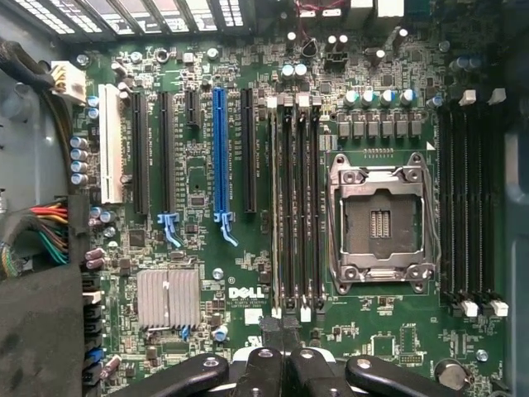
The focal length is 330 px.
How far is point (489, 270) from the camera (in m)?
0.238
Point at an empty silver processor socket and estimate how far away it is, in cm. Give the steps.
Location: (378, 222)
Opposite edges: (380, 167), (381, 282)
Size in the image = √((381 - 380)² + (282 - 167)²) = 115 px
Actual size ≈ 8.6 cm
Distance from the camera = focal length · actual size / size in the image = 330 · 8.6 / 115 = 24.7 cm
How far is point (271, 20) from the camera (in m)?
0.245
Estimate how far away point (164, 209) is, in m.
0.239
